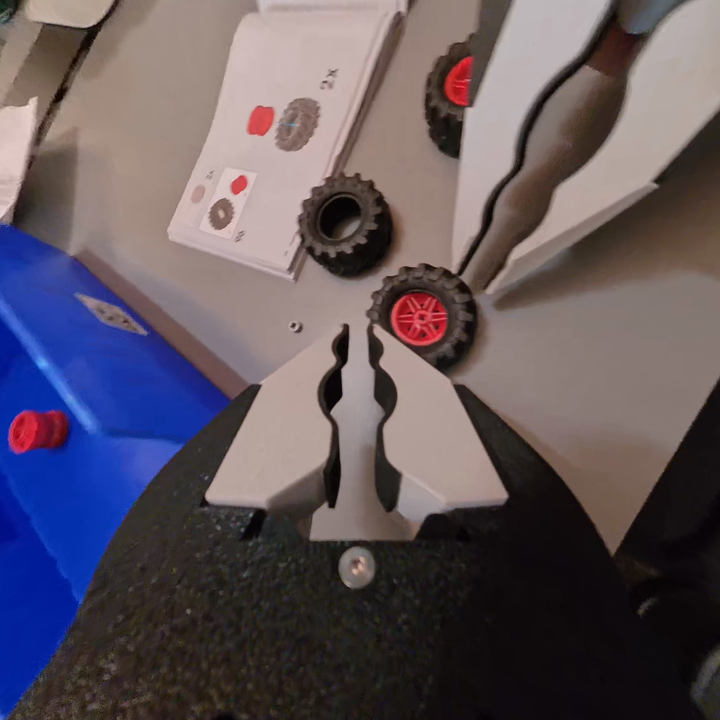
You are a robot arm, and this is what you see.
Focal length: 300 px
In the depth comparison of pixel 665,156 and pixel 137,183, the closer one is pixel 665,156.
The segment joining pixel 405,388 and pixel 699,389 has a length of 14.2 centimeters.
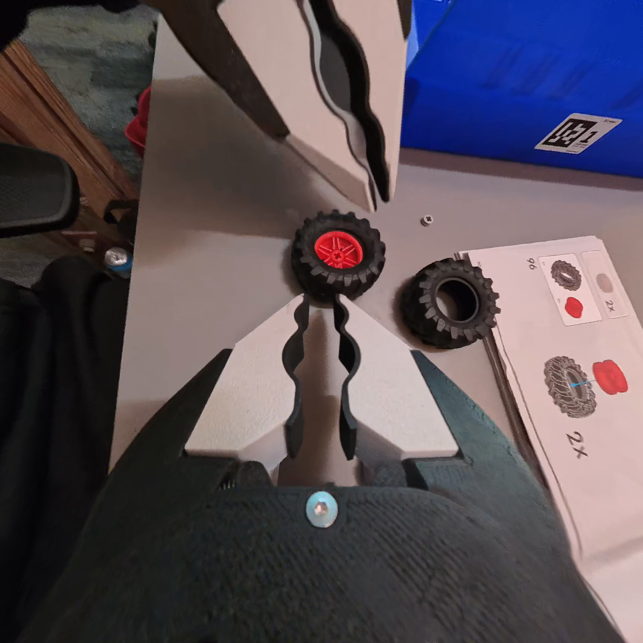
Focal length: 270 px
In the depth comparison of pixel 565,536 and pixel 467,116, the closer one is pixel 565,536.
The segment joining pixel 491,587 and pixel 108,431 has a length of 23.7 centimeters.
